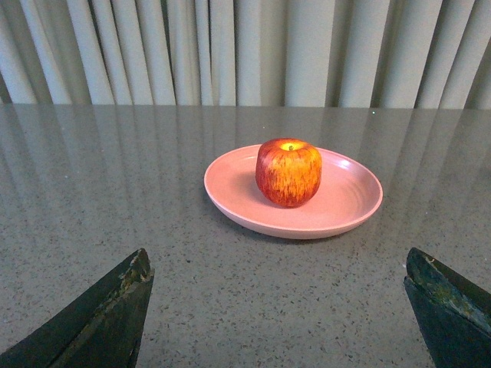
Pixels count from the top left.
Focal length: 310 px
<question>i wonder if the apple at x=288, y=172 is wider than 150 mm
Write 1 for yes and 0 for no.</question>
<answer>0</answer>
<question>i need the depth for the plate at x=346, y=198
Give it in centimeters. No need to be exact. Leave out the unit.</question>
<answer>35</answer>
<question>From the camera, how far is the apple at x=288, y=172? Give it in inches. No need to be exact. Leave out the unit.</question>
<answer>12</answer>
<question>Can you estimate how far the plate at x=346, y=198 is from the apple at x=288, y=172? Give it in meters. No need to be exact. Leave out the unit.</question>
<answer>0.09</answer>
